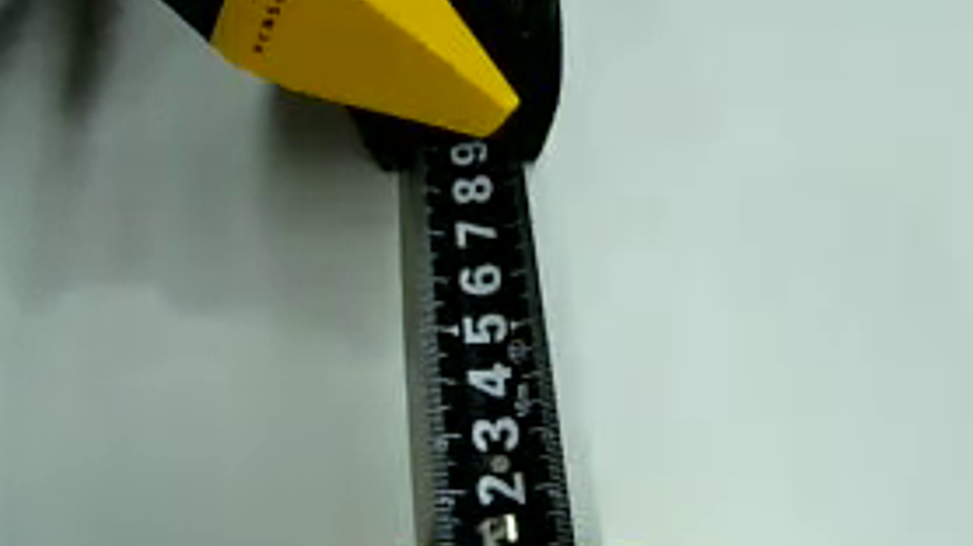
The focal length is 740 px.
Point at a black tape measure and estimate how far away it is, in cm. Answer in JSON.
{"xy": [498, 516], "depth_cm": 11.1}
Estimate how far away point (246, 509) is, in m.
0.129
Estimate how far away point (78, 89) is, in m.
0.176
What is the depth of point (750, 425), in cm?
13.6
